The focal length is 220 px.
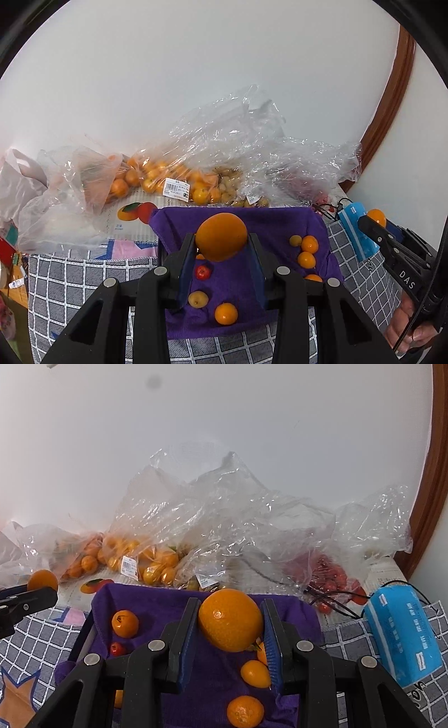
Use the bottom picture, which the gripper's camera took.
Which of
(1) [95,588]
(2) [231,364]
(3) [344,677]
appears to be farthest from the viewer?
(1) [95,588]

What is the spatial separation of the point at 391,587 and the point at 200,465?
1.248 feet

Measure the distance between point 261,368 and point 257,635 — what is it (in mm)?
373

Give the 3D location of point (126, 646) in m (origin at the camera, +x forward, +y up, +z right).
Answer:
(0.279, -0.151, -0.149)

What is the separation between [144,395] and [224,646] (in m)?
0.40

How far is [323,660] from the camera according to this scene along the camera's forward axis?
6.6cm

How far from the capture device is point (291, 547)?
27.2 centimetres

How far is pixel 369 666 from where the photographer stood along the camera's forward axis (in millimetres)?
58

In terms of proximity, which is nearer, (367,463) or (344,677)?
(344,677)

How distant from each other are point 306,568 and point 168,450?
0.31 meters

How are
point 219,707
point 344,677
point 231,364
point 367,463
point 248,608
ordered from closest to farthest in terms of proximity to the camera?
point 344,677, point 248,608, point 219,707, point 231,364, point 367,463

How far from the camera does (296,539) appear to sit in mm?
261

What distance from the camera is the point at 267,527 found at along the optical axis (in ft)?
0.90

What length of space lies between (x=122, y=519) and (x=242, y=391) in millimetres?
305

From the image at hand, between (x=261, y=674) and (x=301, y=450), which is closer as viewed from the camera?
(x=261, y=674)

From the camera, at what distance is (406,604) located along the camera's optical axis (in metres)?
0.22

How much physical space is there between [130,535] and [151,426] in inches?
8.12

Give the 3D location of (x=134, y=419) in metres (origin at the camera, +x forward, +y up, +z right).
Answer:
(0.324, 0.231, -0.164)

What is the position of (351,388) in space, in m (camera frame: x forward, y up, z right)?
(0.256, 0.280, 0.220)

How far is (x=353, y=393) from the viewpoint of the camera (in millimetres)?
261

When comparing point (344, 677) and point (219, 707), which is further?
point (219, 707)

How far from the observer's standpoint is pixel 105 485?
405mm

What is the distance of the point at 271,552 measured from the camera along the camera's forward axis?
0.29m
